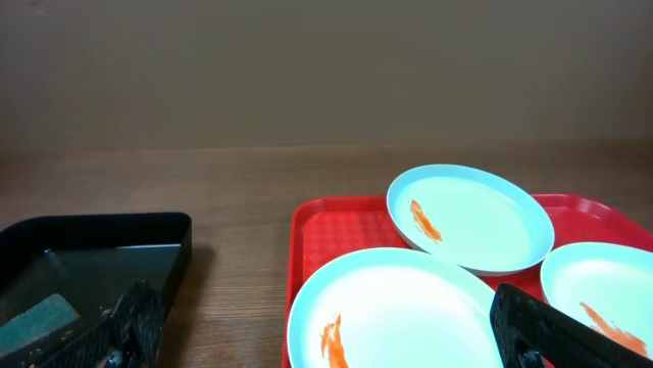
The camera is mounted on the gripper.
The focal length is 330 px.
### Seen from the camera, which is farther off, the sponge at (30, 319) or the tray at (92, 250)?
I'd go with the tray.

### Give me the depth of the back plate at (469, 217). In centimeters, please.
I'd say 41.2 centimetres.

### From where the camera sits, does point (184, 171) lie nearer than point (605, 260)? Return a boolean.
false

